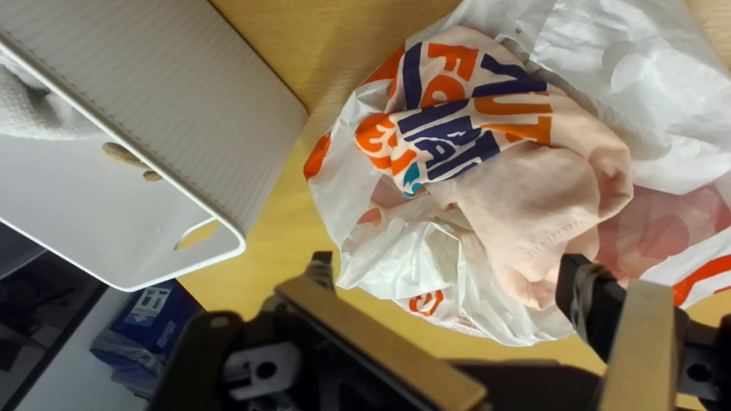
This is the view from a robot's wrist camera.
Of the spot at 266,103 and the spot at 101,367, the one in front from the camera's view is the spot at 266,103.
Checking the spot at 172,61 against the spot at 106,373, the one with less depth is the spot at 172,61.
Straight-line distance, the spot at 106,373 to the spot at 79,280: 0.98m.
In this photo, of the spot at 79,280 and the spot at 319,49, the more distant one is the spot at 79,280.
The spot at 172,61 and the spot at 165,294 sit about 3.71m from each other.
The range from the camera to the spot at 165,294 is 3.57m.
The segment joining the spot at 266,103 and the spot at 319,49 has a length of 0.07m.
